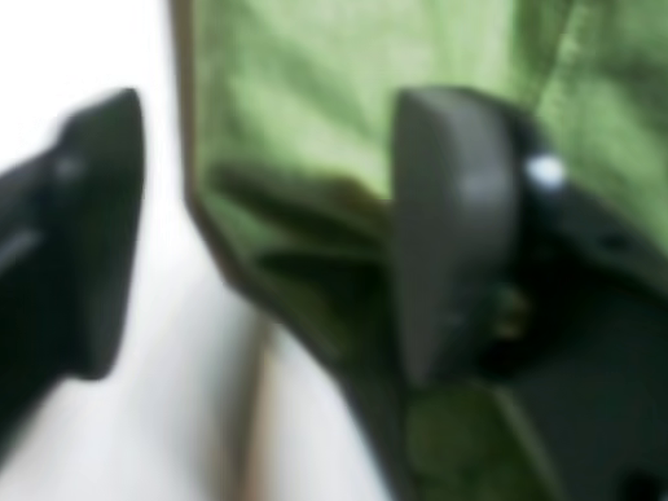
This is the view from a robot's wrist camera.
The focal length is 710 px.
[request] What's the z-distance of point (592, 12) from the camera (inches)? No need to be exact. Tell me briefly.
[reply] Along the camera's viewing axis, point (592, 12) is 7 inches out.
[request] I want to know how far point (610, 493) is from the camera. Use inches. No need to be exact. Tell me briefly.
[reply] Looking through the camera, point (610, 493) is about 3 inches away.
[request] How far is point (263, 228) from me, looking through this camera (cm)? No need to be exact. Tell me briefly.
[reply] Relative to the camera, point (263, 228) sits at a depth of 13 centimeters.
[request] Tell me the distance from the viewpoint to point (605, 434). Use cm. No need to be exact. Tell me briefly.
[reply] Along the camera's viewing axis, point (605, 434) is 8 centimeters out.
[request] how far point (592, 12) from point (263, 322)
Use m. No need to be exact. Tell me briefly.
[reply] Going straight from point (592, 12) to point (263, 322) covers 0.11 meters.
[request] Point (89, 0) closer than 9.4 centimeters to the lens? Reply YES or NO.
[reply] NO.
